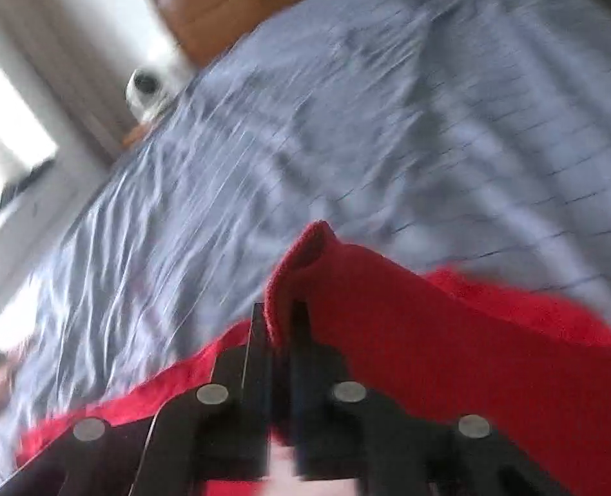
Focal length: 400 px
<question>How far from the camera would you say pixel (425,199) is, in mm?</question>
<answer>440 mm, roughly.</answer>
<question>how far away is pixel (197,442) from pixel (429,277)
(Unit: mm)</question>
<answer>Close to 325 mm.</answer>
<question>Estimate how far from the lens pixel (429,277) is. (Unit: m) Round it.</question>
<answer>0.36 m or so.</answer>
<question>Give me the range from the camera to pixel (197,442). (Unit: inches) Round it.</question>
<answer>It's about 3 in away.</answer>
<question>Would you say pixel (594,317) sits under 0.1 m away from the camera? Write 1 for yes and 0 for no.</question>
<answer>0</answer>
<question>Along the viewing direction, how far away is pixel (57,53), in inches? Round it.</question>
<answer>It's roughly 72 in from the lens.</answer>
